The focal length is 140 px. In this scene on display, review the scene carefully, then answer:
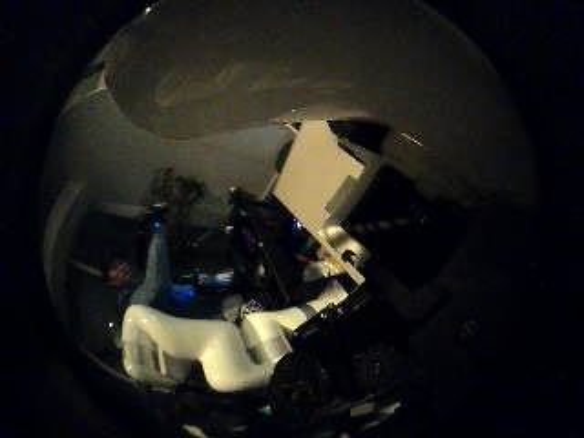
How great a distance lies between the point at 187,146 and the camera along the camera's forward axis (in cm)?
131.2

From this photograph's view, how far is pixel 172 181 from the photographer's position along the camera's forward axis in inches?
59.12

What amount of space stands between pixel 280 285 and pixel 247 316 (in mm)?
198

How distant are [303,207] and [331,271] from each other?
47.7cm

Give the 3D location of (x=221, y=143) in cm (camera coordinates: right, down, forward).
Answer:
(-83.8, -88.5, 145.8)

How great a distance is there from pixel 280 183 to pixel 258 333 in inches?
28.09

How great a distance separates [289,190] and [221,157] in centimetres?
138.6

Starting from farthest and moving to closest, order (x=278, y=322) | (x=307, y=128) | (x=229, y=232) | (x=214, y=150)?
(x=214, y=150), (x=229, y=232), (x=307, y=128), (x=278, y=322)

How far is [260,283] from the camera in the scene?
60.3cm

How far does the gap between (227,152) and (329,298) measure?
6.011 ft

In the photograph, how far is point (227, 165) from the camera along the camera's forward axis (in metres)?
1.675

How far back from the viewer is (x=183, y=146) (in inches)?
50.74

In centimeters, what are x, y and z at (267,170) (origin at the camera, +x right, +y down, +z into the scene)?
(-33.4, -65.4, 193.6)

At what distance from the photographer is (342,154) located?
1.506 feet

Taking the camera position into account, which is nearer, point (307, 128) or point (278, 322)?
point (278, 322)

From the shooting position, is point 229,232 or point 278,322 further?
point 229,232

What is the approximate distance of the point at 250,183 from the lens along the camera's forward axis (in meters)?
1.988

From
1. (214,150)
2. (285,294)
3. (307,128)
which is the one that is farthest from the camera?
(214,150)

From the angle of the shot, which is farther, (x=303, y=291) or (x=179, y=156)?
(x=179, y=156)

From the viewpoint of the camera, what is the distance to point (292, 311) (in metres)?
0.330

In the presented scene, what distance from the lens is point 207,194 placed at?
184.4cm

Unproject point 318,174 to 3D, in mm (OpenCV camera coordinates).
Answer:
(115, -170, 549)

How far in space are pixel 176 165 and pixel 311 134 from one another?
69.76 inches
